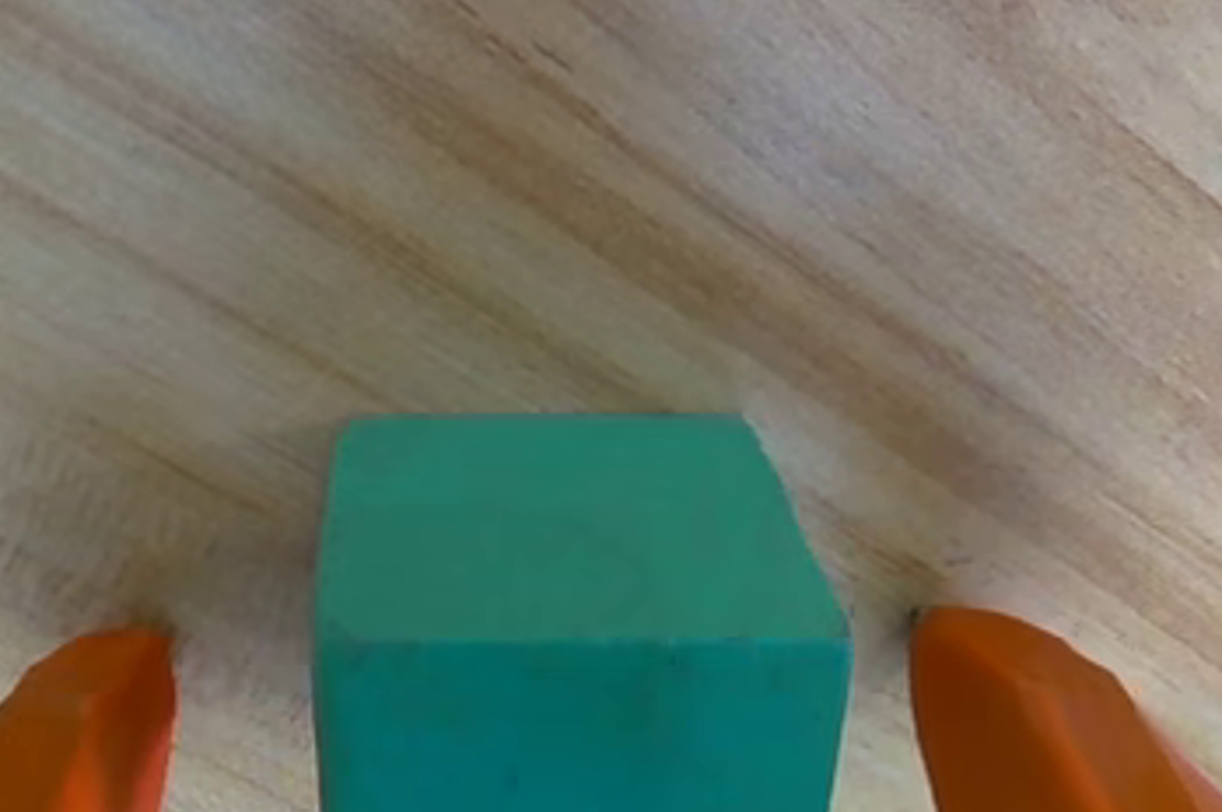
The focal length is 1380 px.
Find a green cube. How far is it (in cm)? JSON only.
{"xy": [568, 698], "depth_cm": 9.9}
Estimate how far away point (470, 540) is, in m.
0.11
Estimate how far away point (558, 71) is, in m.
0.12
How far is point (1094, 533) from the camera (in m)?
0.14
